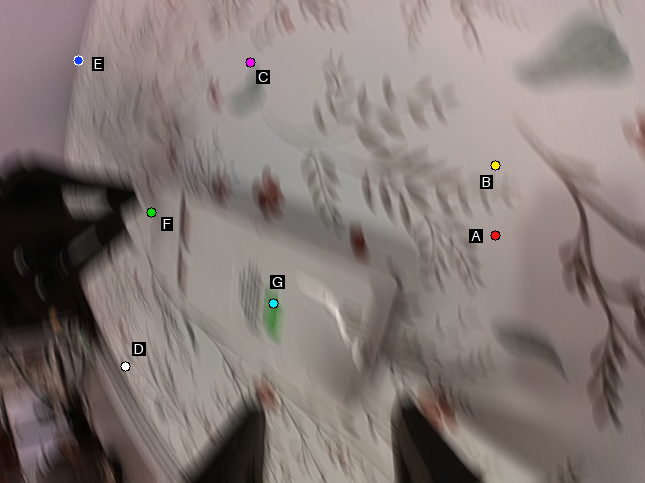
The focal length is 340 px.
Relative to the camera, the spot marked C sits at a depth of 14.2 centimetres.
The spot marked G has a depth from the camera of 11.8 centimetres.
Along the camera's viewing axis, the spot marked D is 32.1 centimetres out.
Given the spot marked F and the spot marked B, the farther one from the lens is the spot marked F.
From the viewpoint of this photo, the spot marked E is 44.5 centimetres away.
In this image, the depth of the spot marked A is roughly 8.6 centimetres.
